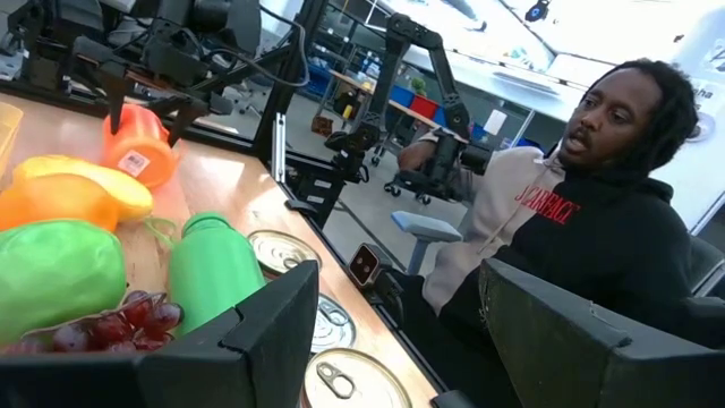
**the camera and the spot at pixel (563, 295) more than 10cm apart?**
No.

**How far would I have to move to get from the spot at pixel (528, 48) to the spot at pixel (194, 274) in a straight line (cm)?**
513.6cm.

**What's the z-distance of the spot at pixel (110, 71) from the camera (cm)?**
39.3cm.

